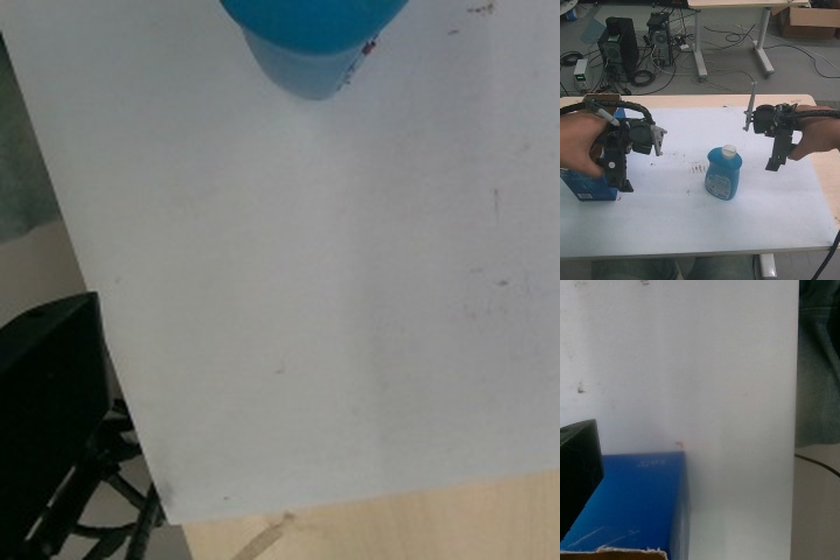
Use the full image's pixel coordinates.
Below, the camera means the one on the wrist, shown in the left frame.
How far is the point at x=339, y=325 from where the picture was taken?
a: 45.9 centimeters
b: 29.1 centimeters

b: 29.1 centimeters

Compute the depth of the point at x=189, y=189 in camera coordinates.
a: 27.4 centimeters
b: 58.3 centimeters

a: 27.4 centimeters

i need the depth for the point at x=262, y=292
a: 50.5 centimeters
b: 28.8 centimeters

b: 28.8 centimeters

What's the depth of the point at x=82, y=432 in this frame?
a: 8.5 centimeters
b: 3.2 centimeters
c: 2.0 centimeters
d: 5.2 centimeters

a: 8.5 centimeters

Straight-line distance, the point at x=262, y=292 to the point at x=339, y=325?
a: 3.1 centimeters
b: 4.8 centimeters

b: 4.8 centimeters

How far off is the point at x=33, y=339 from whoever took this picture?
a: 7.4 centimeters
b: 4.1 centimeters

a: 7.4 centimeters

